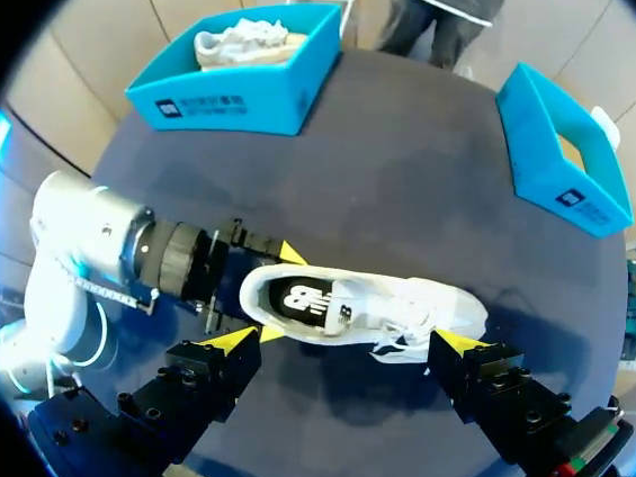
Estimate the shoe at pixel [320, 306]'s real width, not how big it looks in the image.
Approx. 7.0 cm.
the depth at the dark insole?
Approx. 26.4 cm.
